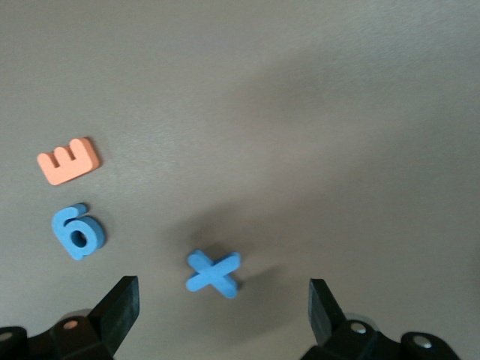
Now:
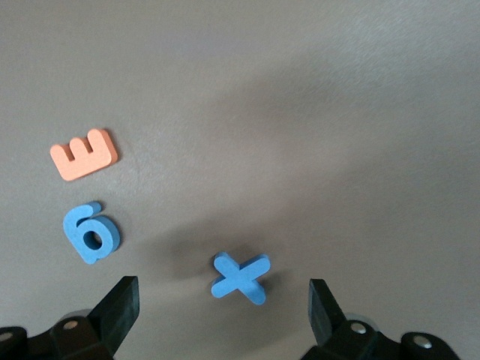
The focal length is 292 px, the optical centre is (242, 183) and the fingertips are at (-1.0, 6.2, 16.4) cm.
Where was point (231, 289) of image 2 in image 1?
[204, 283]
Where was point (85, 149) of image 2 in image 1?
[69, 157]
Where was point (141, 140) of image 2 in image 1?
[120, 147]
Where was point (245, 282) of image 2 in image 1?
[217, 277]
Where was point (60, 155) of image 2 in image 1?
[46, 162]
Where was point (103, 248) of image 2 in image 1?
[88, 246]
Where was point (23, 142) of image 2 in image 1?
[14, 150]
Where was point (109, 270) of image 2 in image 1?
[95, 265]
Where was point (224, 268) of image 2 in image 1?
[197, 264]
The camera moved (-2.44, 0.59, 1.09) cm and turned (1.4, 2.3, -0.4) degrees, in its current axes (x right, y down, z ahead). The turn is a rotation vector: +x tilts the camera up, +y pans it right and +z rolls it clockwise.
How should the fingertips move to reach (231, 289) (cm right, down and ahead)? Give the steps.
Match in image 1: (204, 283)
Lens distortion: small
Without the rotation = (204, 283) rotated by (-1.4, -2.3, 0.4) degrees = (191, 291)
Shift in x = 191 - 231 = -40 px
Pixels from centre = 191 - 242 = -51 px
Depth = (focal length * move right - pixels from centre * move ahead) / shift = (292 * (-2.44) - (-51) * 1.09) / (-40) = (-712.48 - (-55.59)) / (-40) = -656.89 / (-40) = 16.4 cm
Right of the camera = (x - centre x) * depth / focal length = (231 - 242) * 16.4 / 292 = -0.6 cm
Down from the camera = (y - centre y) * depth / focal length = (289 - 183) * 16.4 / 292 = 6.0 cm
From the fingertips = (right, down, depth) - fingertips = (-0.6, 6.0, 16.4) - (-1.0, 6.2, 16.4) = (0.4, -0.2, 0.0) cm
Would closing now pinch that exact spot? yes
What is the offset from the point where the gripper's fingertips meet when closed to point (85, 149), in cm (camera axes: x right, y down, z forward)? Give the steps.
Match in image 1: (69, 157)
Lens distortion: small
Without the rotation = (69, 157) rotated by (-1.4, -2.3, 0.4) degrees = (53, 162)
Shift in x = 53 - 85 = -32 px
Pixels from centre = 53 - 242 = -189 px
Depth = (focal length * move right - pixels from centre * move ahead) / shift = (292 * (-2.44) - (-189) * 1.09) / (-32) = (-712.48 - (-206.01)) / (-32) = -506.47 / (-32) = 15.8 cm
Right of the camera = (x - centre x) * depth / focal length = (85 - 242) * 15.8 / 292 = -8.5 cm
Down from the camera = (y - centre y) * depth / focal length = (149 - 183) * 15.8 / 292 = -1.8 cm
From the fingertips = (right, down, depth) - fingertips = (-8.5, -1.8, 15.8) - (-1.0, 6.2, 16.4) = (-7.5, -8.0, -0.6) cm
Would closing now pinch that exact spot? no
